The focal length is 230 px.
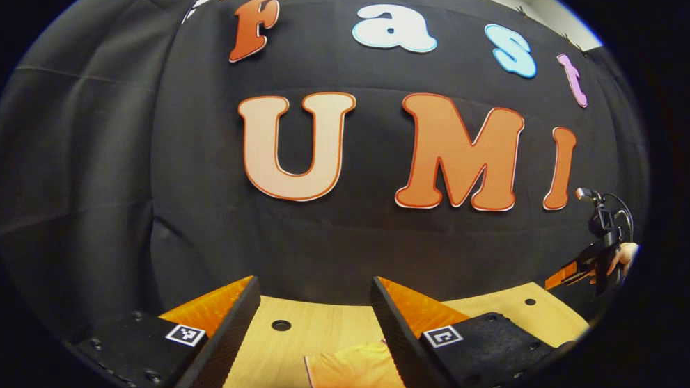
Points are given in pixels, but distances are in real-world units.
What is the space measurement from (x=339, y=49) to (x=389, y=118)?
0.259m

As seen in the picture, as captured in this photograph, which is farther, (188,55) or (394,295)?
(188,55)

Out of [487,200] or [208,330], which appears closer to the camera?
[208,330]

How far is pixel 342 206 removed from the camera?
57.5cm

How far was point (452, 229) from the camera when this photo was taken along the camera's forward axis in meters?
0.553

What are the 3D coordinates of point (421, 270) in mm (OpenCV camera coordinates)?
(236, 261, 609)

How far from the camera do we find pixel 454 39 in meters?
0.403

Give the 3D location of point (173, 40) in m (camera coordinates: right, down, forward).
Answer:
(-0.596, -0.637, 0.427)

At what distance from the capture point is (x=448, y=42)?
41.0cm

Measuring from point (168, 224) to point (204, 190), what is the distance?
18.0 centimetres

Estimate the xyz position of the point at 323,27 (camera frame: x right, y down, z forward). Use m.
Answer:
(-0.041, -0.539, 0.465)

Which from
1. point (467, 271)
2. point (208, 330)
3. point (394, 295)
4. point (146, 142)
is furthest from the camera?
point (467, 271)

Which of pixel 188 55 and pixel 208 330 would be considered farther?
pixel 188 55

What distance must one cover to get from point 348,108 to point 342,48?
20.6 centimetres

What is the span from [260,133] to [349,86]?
28.2 cm

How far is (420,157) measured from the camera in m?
0.514

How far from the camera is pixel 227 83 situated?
1.777 feet

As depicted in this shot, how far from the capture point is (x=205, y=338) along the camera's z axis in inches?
2.42

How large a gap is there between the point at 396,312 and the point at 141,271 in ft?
2.400

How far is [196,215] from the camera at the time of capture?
0.553 metres

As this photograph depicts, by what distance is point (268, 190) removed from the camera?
23.08 inches

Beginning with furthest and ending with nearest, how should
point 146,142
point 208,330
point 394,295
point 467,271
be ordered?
point 467,271 > point 146,142 > point 394,295 > point 208,330

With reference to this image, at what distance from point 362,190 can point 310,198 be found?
0.446ft
